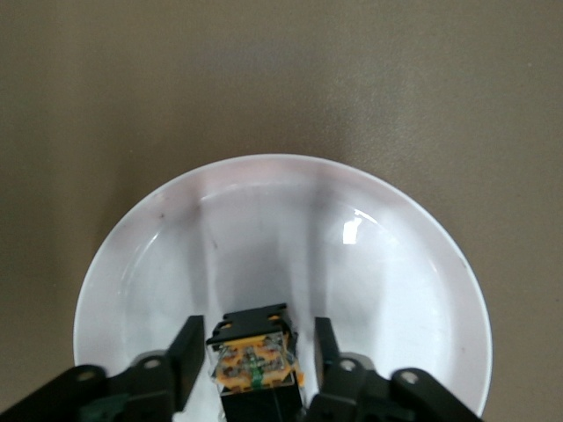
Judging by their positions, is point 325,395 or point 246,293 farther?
point 246,293

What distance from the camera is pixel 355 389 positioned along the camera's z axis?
10.2cm

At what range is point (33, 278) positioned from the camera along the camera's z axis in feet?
0.55

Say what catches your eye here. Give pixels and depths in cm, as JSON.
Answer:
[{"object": "pink plate", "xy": [397, 289], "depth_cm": 15.6}]

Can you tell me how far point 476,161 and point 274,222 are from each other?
0.10 m

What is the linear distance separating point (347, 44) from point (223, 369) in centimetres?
14.8

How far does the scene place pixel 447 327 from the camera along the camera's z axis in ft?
0.51

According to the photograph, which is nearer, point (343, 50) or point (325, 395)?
point (325, 395)

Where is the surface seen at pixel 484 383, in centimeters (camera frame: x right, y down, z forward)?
(8.7, 7.4, 14.6)

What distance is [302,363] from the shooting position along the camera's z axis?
16.6cm

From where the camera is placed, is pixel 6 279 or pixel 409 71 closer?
pixel 409 71

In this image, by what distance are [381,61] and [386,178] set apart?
0.05 meters

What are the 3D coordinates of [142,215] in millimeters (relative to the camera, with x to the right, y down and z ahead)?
(-62, 2, 149)

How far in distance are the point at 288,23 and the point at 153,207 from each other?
0.10 metres

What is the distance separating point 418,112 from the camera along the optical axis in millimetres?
150

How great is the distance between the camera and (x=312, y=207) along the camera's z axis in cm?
15.2

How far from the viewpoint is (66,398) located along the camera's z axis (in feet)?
0.31

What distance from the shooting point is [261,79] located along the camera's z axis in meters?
0.15
